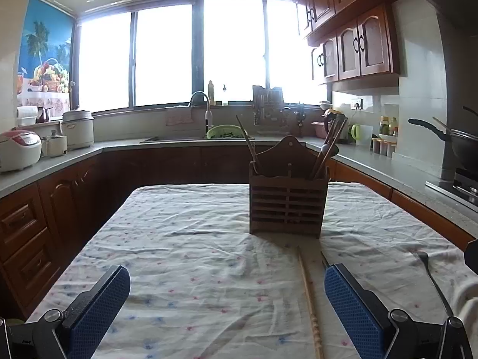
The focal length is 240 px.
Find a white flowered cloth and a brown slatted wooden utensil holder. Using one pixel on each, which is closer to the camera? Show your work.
White flowered cloth: pixel (207, 355), depth: about 20.5 cm
Brown slatted wooden utensil holder: pixel (284, 204), depth: about 43.5 cm
Comparison: 20.5 < 43.5
Answer: white flowered cloth
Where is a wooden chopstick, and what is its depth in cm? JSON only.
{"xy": [310, 294], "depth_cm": 28.4}
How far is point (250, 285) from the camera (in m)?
0.316
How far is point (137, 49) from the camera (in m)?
1.957
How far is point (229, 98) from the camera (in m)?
2.094
